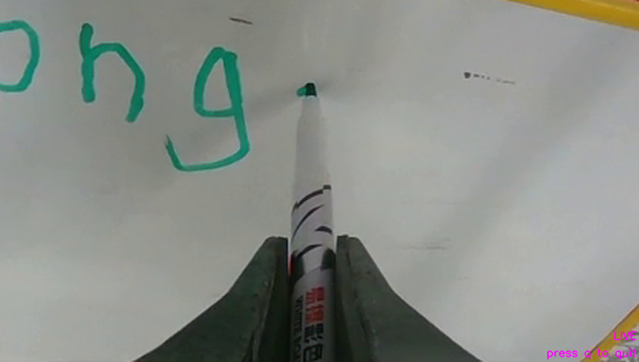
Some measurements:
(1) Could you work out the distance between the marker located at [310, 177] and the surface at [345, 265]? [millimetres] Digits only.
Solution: 35
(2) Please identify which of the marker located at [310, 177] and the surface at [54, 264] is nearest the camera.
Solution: marker located at [310, 177]
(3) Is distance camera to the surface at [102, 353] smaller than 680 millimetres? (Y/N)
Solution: Y
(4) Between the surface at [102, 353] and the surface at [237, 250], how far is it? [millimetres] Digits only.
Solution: 99
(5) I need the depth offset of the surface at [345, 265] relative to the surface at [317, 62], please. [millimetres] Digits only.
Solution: -56
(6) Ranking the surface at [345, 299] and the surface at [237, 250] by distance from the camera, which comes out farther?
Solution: surface at [237, 250]
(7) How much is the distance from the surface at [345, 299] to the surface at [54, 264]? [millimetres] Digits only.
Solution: 174
